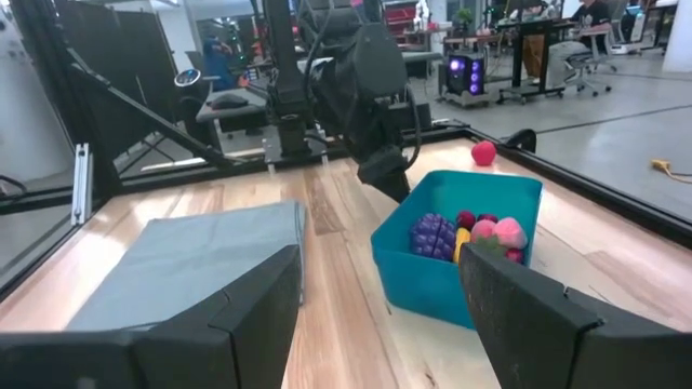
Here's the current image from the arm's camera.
Operator: Camera-to-pixel <422, 66> range? No need to be exact.
Robot: 1163 mm.
Operator: Tell me which of pixel <435, 180> and pixel <676, 58> sits nearer to the lens.
Robot: Pixel <435, 180>.
Operator: Under 700 mm from the camera, pixel <47, 321>? Reply YES or NO.
Robot: YES.
Operator: Say how much deeper pixel <657, 197> sits than pixel <247, 262>. No need to be exact.
Robot: 1656 mm.
Operator: Estimate how far from the lens pixel <156, 126> is. No need to be exact.
Robot: 632 mm.
